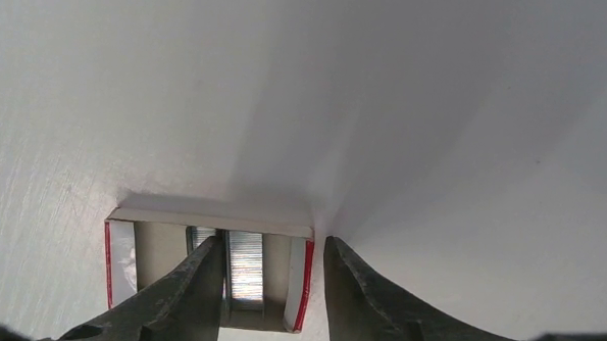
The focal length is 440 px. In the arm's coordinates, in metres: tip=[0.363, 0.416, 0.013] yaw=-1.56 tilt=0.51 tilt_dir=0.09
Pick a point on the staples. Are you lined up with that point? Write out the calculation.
Staples: pixel (247, 266)
Where the gripper would land: (272, 244)
Gap right in the picture ≈ -0.009 m
Gap up in the picture ≈ -0.009 m
Picture right, in the arm's axes = (cos(yaw), sin(yaw)) = (cos(-1.56), sin(-1.56)) = (0.011, -1.000)
Picture up, in the arm's axes = (-sin(yaw), cos(yaw)) = (1.000, 0.011)
Move = gap right * picture right + gap up * picture up = -0.009 * (0.011, -1.000) + (-0.009) * (1.000, 0.011) = (-0.009, 0.009) m
New position = tip + move = (0.363, 0.416) + (-0.009, 0.009) = (0.354, 0.425) m
Length of the move = sqrt((-0.009)^2 + 0.009^2) = 0.013 m
Lined up (within 0.02 m)? 0.013 < 0.02, so yes
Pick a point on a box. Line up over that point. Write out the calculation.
Box: pixel (121, 256)
Where the gripper would land: (272, 244)
Gap right in the picture ≈ -0.051 m
Gap up in the picture ≈ -0.003 m
Picture right, in the arm's axes = (cos(yaw), sin(yaw)) = (cos(-1.56), sin(-1.56)) = (0.011, -1.000)
Picture up, in the arm's axes = (-sin(yaw), cos(yaw)) = (1.000, 0.011)
Move = gap right * picture right + gap up * picture up = -0.051 * (0.011, -1.000) + (-0.003) * (1.000, 0.011) = (-0.004, 0.051) m
New position = tip + move = (0.363, 0.416) + (-0.004, 0.051) = (0.359, 0.467) m
Length of the move = sqrt((-0.004)^2 + 0.051^2) = 0.051 m
Lined up to begin with (within 0.02 m)? 0.051 >= 0.02, so no
